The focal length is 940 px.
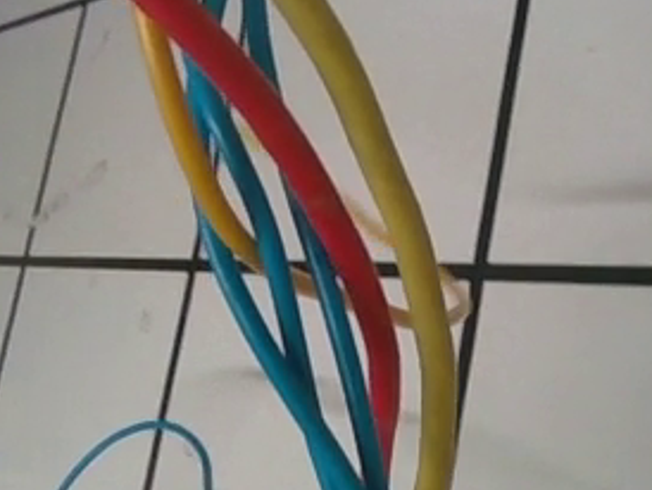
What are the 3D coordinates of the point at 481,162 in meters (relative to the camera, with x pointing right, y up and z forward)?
(0.034, 0.018, 0.205)

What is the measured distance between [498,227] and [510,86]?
0.105 ft

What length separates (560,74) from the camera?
7.74 inches

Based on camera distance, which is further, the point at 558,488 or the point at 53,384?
the point at 53,384

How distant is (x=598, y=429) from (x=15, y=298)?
233mm

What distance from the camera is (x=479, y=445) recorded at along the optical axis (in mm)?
186

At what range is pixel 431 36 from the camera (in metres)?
0.227

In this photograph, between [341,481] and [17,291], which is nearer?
[341,481]

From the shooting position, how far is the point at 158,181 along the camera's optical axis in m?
0.293

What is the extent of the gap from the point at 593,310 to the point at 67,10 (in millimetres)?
264

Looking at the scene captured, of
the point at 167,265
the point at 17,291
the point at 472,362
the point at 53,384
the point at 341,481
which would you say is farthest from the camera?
the point at 17,291

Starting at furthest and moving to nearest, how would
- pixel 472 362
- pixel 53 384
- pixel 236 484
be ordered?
pixel 53 384 → pixel 236 484 → pixel 472 362

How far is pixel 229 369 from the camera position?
0.247 m

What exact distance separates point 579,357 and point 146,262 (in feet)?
0.495

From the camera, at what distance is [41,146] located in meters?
0.354

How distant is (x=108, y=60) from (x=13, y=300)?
0.299ft

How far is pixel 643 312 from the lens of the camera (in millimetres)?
168

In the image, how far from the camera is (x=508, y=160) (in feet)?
0.657

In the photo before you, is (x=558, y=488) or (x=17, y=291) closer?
(x=558, y=488)

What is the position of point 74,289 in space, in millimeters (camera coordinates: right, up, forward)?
(-82, -15, 312)

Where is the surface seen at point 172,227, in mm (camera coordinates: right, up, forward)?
(-45, 5, 281)

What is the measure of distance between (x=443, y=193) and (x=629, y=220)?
47mm

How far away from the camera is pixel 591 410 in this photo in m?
0.171
